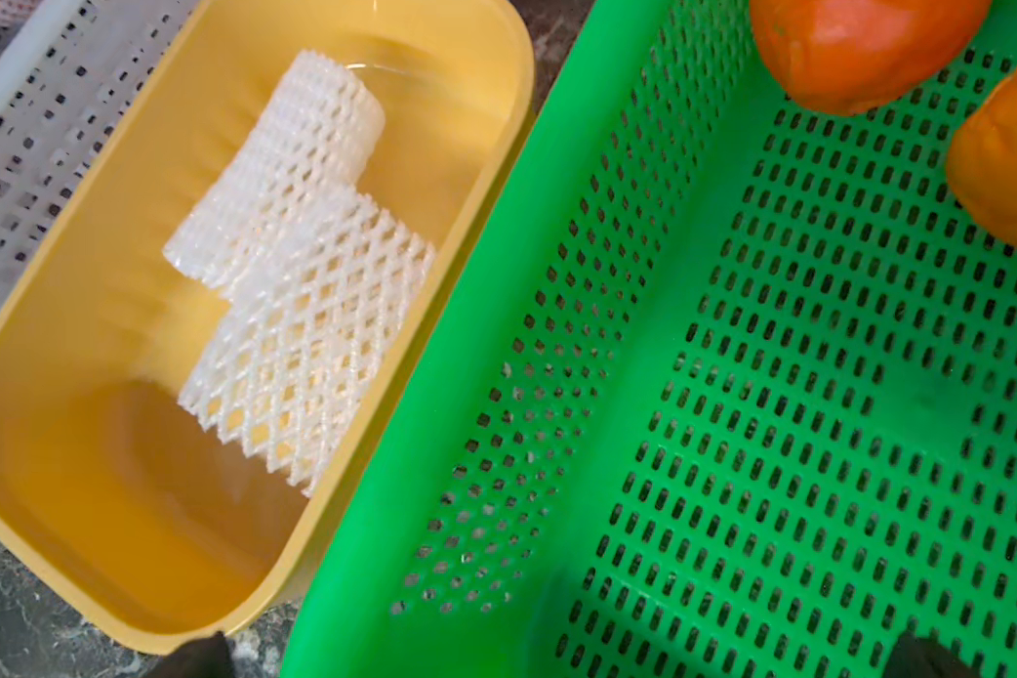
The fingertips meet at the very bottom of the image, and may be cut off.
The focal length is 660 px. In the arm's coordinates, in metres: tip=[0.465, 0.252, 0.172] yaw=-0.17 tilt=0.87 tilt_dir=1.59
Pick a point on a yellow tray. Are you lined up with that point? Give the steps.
Yellow tray: at (154, 525)
Where the gripper would land if it went straight down: (646, 618)
Error right in the picture ~ -0.201 m
Error up in the picture ~ 0.029 m
Picture right, in the arm's axes = (cos(yaw), sin(yaw)) = (cos(-0.17), sin(-0.17)) = (0.986, -0.169)
Picture up, in the arm's axes = (-sin(yaw), cos(yaw)) = (0.169, 0.986)
Move = error right * picture right + error up * picture up = -0.201 * (0.986, -0.169) + 0.029 * (0.169, 0.986) = (-0.193, 0.063) m
Goal = tip + move = (0.465, 0.252) + (-0.193, 0.063) = (0.272, 0.315) m
Distance to move = sqrt((-0.193)**2 + 0.063**2) = 0.203 m
Lined up (within 0.02 m)? 0.203 >= 0.02, so no
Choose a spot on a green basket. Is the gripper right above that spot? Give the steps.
Green basket: at (772, 427)
Where the gripper would land if it went straight down: (646, 618)
Error right in the picture ~ 0.049 m
Error up in the picture ~ 0.060 m
Picture right, in the arm's axes = (cos(yaw), sin(yaw)) = (cos(-0.17), sin(-0.17)) = (0.986, -0.169)
Picture up, in the arm's axes = (-sin(yaw), cos(yaw)) = (0.169, 0.986)
Move = error right * picture right + error up * picture up = 0.049 * (0.986, -0.169) + 0.060 * (0.169, 0.986) = (0.058, 0.051) m
Goal = tip + move = (0.465, 0.252) + (0.058, 0.051) = (0.523, 0.303) m
Distance to move = sqrt(0.058**2 + 0.051**2) = 0.077 m
Lined up (within 0.02 m)? 0.077 >= 0.02, so no
